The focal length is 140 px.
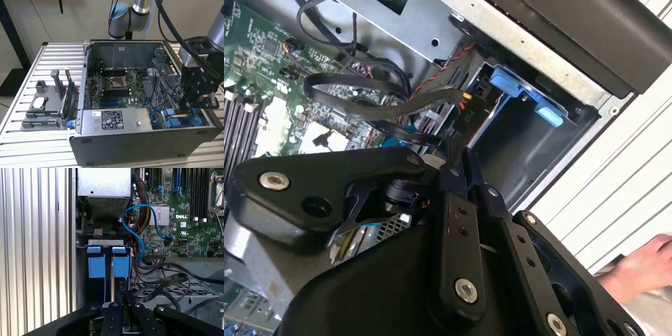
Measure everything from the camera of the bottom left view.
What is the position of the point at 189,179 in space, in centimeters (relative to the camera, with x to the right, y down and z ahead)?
(17.3, -16.8, 30.7)

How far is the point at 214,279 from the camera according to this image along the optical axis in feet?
0.882

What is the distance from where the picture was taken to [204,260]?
0.336 metres

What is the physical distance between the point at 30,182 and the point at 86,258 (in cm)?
26.1

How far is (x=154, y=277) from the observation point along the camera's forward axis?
331mm

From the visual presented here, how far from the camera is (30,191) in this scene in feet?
1.015

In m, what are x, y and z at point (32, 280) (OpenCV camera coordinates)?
(-0.184, 0.062, 0.320)

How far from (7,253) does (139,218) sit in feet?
0.993

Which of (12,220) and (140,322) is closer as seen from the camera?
(140,322)

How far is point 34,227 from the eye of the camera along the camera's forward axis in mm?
313

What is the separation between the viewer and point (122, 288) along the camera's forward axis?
0.600ft

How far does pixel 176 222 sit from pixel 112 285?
226mm

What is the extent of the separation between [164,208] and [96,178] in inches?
7.74

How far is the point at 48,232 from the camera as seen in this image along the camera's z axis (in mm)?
317

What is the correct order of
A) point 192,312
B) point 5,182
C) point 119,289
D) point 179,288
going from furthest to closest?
point 5,182, point 179,288, point 192,312, point 119,289

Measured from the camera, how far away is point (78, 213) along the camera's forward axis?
0.179m

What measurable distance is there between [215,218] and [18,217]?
452mm

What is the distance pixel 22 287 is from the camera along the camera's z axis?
0.318m

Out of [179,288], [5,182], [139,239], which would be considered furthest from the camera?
[5,182]

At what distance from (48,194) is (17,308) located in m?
0.273

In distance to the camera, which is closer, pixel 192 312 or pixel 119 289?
pixel 119 289

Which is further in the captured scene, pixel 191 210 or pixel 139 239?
pixel 191 210

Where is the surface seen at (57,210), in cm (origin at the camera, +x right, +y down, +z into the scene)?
(-12.5, -9.9, 31.7)
